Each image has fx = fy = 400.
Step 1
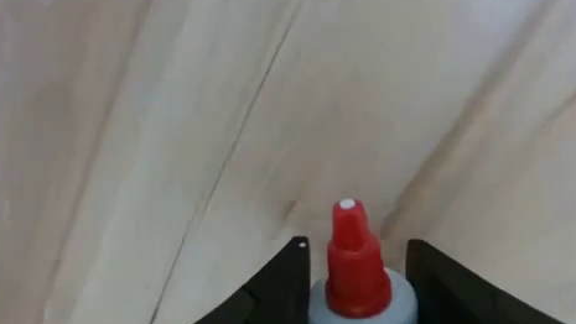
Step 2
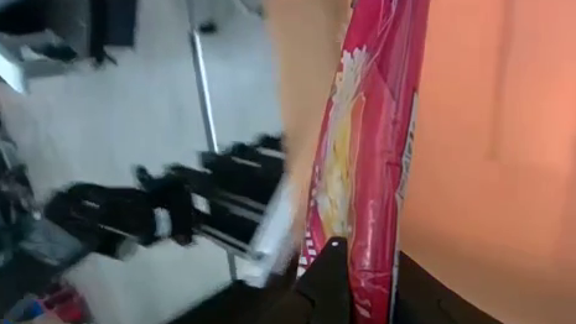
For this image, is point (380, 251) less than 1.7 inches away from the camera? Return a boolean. False
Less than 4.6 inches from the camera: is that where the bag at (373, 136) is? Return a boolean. True
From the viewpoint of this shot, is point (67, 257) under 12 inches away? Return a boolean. False
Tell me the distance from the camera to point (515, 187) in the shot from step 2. 8.8 inches.
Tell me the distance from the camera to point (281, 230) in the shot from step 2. 11.2 inches.
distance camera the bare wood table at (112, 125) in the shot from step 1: 4.3 inches.
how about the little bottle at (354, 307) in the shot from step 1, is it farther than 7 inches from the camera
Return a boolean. False
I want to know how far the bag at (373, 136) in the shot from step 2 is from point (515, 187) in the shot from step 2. 7.3 inches.
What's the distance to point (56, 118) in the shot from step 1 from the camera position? 4.3 inches.
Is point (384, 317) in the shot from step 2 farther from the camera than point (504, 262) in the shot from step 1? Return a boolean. False
